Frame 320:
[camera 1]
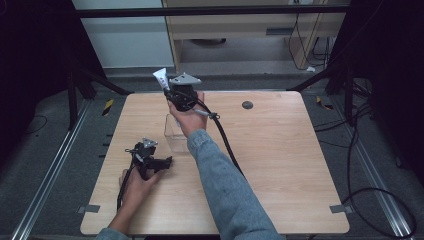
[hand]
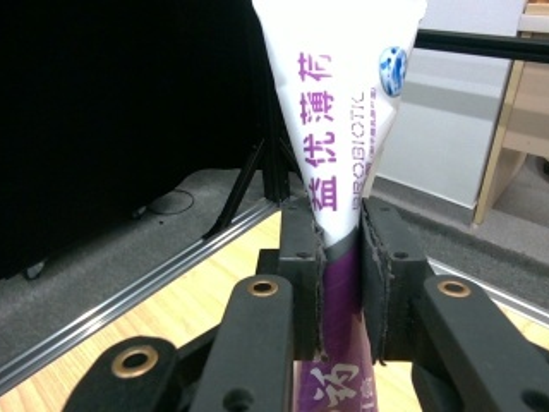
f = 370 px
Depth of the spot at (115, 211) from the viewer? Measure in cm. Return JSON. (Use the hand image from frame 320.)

{"result_cm": 145.4}

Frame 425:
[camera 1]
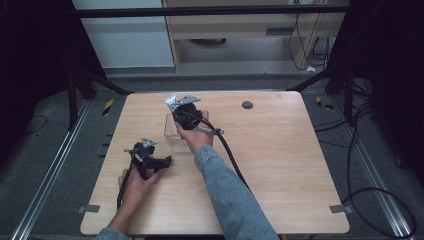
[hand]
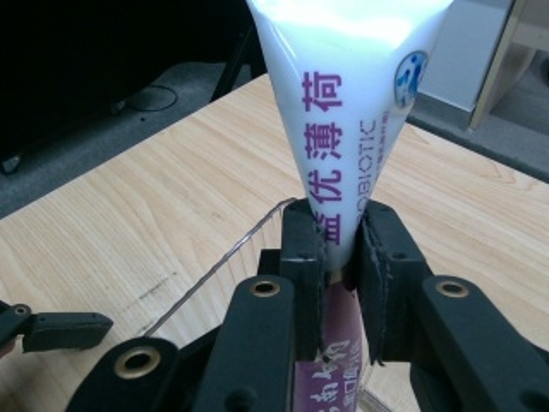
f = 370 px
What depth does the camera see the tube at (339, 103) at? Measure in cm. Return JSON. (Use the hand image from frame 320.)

{"result_cm": 8.1}

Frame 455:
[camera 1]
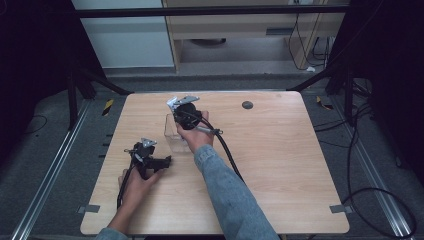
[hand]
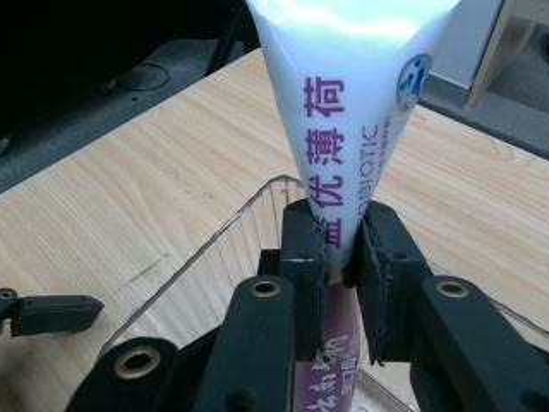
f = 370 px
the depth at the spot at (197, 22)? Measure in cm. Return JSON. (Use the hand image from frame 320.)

{"result_cm": 135.3}

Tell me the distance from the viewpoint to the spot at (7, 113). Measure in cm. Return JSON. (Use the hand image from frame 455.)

{"result_cm": 121.7}

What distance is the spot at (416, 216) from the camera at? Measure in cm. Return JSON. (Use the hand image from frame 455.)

{"result_cm": 27.2}

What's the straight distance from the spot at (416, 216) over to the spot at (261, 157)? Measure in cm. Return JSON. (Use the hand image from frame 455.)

{"result_cm": 13.5}

